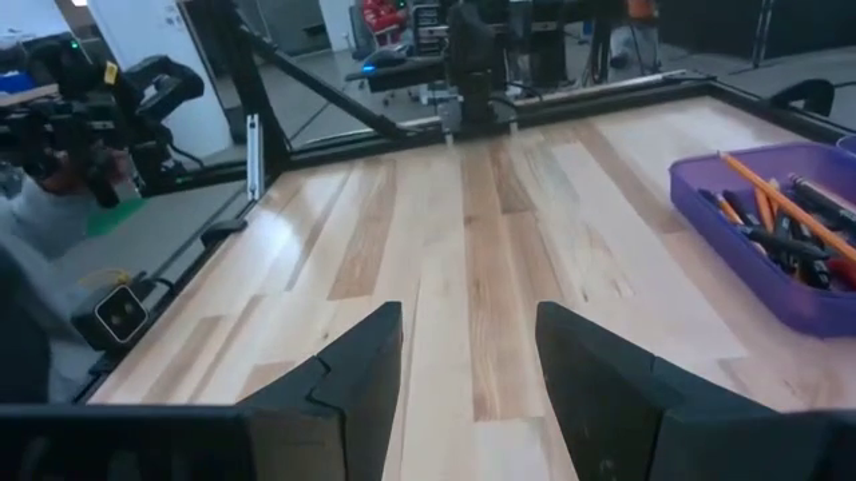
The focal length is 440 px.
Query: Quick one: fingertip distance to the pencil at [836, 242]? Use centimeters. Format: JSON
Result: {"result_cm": 33.5}
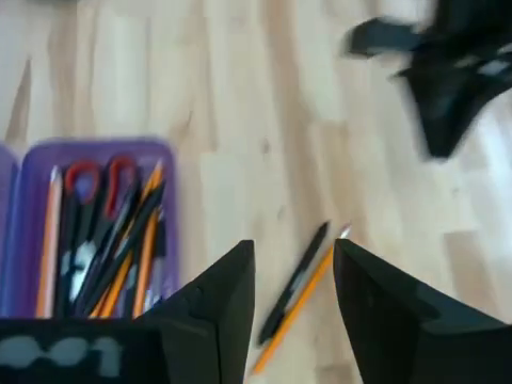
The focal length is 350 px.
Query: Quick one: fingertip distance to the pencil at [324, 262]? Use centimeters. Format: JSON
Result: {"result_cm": 26.2}
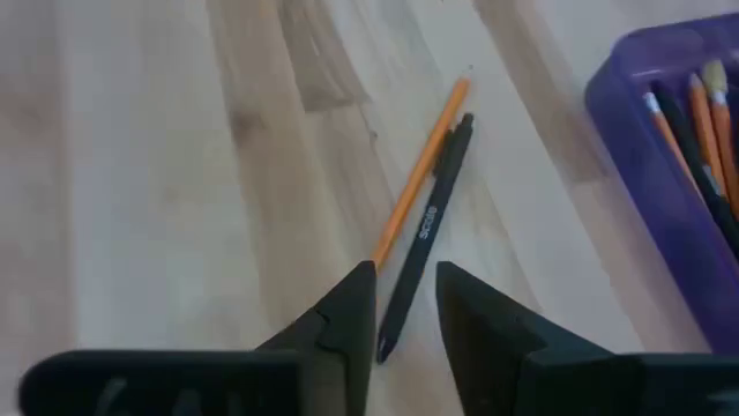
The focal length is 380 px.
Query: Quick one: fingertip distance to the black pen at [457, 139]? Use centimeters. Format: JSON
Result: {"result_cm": 12.6}
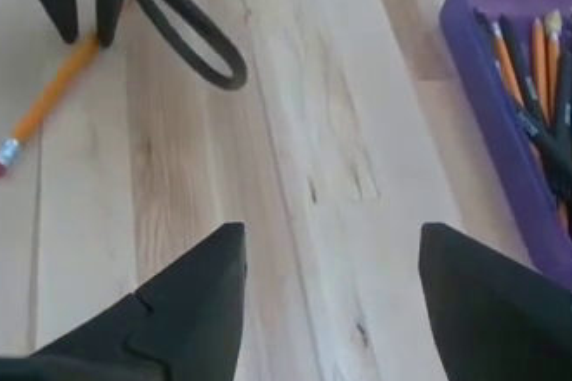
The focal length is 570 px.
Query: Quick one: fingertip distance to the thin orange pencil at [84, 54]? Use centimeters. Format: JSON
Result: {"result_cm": 25.6}
